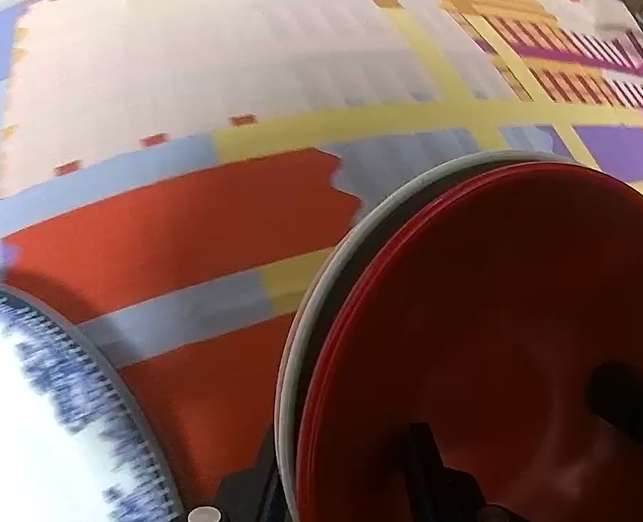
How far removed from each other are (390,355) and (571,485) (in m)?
0.082

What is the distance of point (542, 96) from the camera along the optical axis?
0.988 ft

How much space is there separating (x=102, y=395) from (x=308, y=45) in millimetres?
242

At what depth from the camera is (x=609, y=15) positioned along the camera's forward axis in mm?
401

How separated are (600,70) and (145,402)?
49.3cm

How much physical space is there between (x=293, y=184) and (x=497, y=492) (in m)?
0.165

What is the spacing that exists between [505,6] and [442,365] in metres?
0.412

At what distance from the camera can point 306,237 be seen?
20.3 cm

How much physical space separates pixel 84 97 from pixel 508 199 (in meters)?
0.239

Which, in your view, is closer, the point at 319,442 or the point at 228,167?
the point at 319,442

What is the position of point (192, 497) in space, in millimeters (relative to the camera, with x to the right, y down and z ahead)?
(-52, 89, 144)

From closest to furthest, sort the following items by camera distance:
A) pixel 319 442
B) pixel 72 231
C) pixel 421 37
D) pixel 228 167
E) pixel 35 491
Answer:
1. pixel 319 442
2. pixel 35 491
3. pixel 72 231
4. pixel 228 167
5. pixel 421 37

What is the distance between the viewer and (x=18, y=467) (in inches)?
4.92

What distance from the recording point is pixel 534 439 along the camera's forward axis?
12.4cm

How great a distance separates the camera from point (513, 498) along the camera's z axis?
0.119 m

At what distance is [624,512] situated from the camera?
96 mm

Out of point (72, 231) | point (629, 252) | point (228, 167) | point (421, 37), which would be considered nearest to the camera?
point (629, 252)

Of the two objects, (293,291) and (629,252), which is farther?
(293,291)

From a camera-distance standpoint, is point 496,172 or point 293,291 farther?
point 293,291

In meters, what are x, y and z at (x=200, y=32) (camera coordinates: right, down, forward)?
(-0.082, -0.155, 0.256)

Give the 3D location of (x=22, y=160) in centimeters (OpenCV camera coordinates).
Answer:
(-16.6, -6.2, 19.7)

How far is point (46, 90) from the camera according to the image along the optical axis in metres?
0.220

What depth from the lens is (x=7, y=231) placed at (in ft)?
0.585
